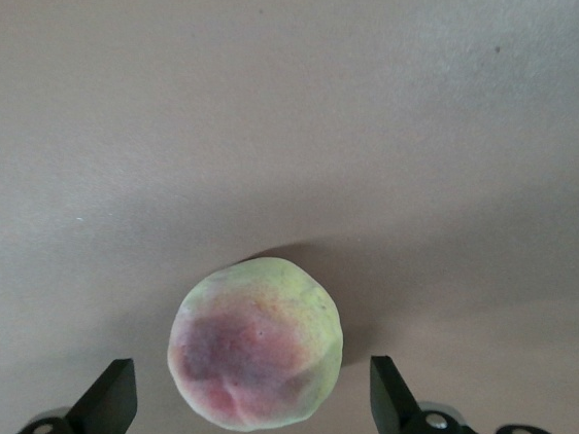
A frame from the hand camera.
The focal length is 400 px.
1. distance camera pixel [383, 2]
176 millimetres
2. So how far is pixel [443, 79] from pixel [559, 154]?
62 millimetres
3. What depth does the camera see pixel [270, 421] at?
154 millimetres
4. Depth estimate for pixel [193, 228], please.
205 millimetres
5. Say the depth of pixel [28, 185].
210 millimetres
6. Guess how far pixel [443, 79] is from the lens.
179 millimetres
